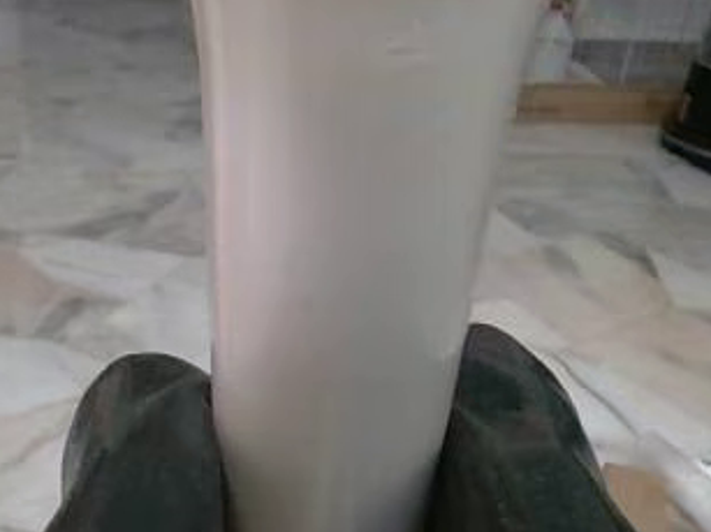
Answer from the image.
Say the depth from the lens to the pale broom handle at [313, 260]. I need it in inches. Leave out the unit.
2.7
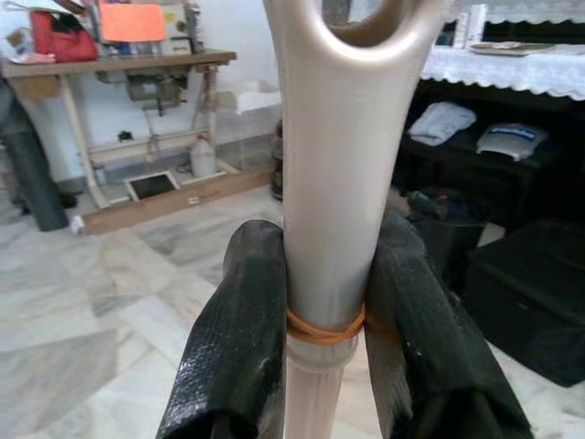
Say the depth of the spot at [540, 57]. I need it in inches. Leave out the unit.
46.4
